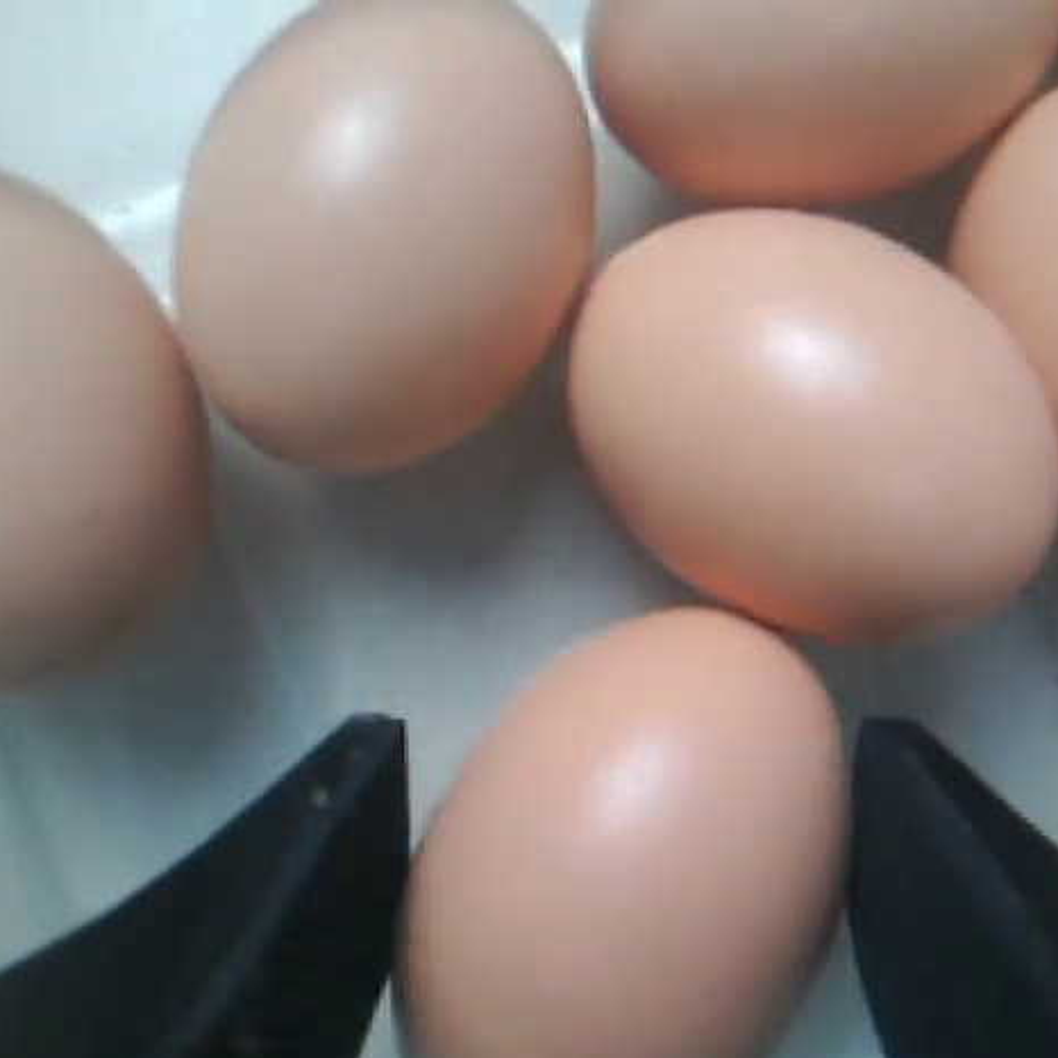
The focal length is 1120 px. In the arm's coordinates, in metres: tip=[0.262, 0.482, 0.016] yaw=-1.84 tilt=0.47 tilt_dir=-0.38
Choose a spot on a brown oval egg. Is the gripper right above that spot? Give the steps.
Brown oval egg: pixel (384, 239)
Where the gripper would land: (636, 794)
Error right in the picture ≈ -0.026 m
Error up in the picture ≈ 0.054 m
Picture right, in the arm's axes = (cos(yaw), sin(yaw)) = (cos(-1.84), sin(-1.84)) = (-0.266, -0.964)
Picture up, in the arm's axes = (-sin(yaw), cos(yaw)) = (0.964, -0.266)
Move = error right × picture right + error up × picture up = -0.026 × (-0.266, -0.964) + 0.054 × (0.964, -0.266) = (0.059, 0.011) m
Goal = tip + move = (0.262, 0.482) + (0.059, 0.011) = (0.321, 0.493) m
Length of the move = √(0.059² + 0.011²) = 0.060 m
Lined up (within 0.02 m)? 0.060 ≥ 0.02, so no
